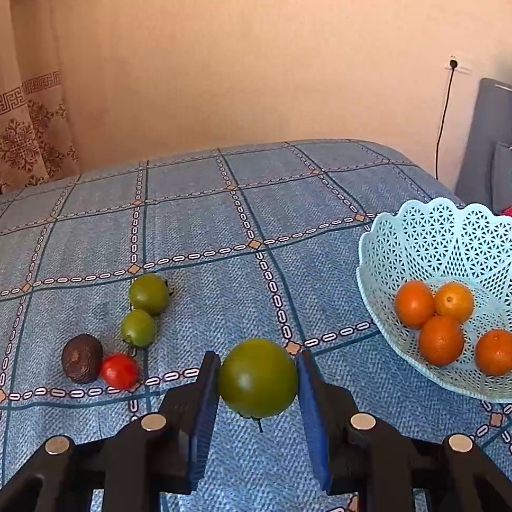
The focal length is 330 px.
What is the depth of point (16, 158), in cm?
59.8
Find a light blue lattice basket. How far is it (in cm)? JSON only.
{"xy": [436, 241], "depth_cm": 29.9}
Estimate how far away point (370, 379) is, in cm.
22.7
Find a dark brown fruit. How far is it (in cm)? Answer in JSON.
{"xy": [83, 352], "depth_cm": 21.3}
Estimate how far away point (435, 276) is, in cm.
29.2
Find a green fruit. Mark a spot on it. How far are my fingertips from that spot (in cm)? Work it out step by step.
Where the fingertips would meet: pixel (257, 362), depth: about 13.1 cm
Green fruit: pixel (256, 385), depth: about 10.5 cm
Ahead = object depth - fingertip depth = 10.5 - 13.1 = -2.6 cm
Right of the fingertips: about 0.0 cm
Down from the fingertips: about 0.1 cm
Distance = sqrt(ahead^2 + right^2 + down^2) = sqrt((-2.6)^2 + 0.0^2 + 0.1^2) = 2.6 cm
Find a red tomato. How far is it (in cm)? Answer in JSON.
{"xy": [118, 371], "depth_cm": 21.1}
